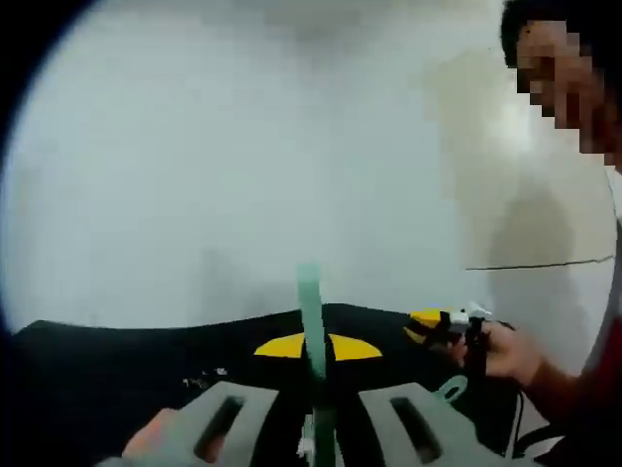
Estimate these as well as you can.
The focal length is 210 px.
What's the depth to the surface at (x=472, y=227) (centimeters)? Round it. The depth is 46 cm.
Looking at this photo, would you say the surface at (x=155, y=300) is nearer to the camera than the surface at (x=419, y=118)? yep
how far is the surface at (x=419, y=118) from the surface at (x=479, y=337) in real life
(in centimeters) Round it. About 68 cm apart.
